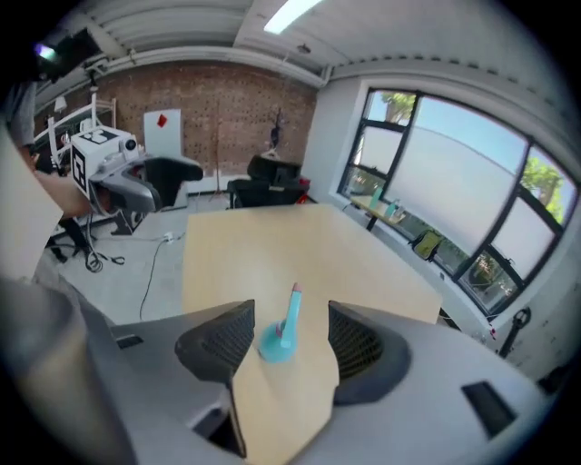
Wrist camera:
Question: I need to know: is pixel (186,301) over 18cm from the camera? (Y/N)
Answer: Y.

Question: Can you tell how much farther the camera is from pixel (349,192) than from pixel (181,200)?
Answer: Approx. 82.1cm.

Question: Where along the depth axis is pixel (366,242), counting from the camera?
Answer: Approx. 73.2cm.

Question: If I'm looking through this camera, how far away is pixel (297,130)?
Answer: Approx. 263.7cm.

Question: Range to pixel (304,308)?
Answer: Approx. 37.7cm.

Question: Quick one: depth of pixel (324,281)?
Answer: Approx. 46.6cm.

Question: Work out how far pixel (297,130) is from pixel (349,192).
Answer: Approx. 183.9cm.

